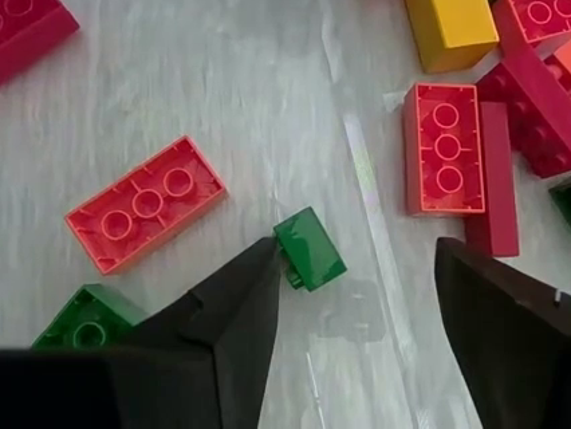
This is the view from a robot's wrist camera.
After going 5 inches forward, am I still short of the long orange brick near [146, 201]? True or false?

false

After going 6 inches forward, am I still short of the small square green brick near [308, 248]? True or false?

false

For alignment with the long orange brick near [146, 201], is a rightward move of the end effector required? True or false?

false

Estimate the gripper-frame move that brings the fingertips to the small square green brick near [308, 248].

11 millimeters left, 33 millimeters down and 67 millimeters forward

